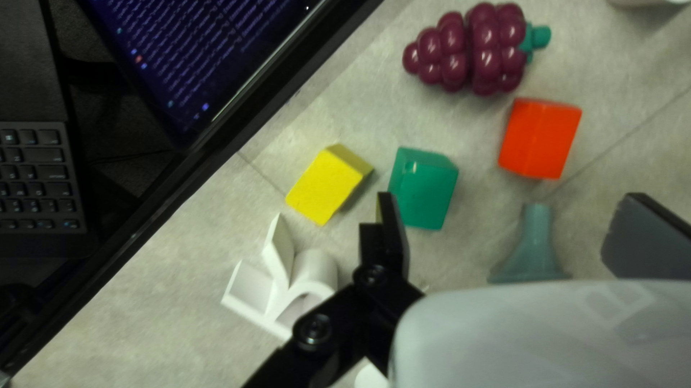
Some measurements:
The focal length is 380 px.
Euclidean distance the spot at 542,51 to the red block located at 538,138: 0.058 m
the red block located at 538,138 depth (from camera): 0.216 m
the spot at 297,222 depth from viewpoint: 0.269 m
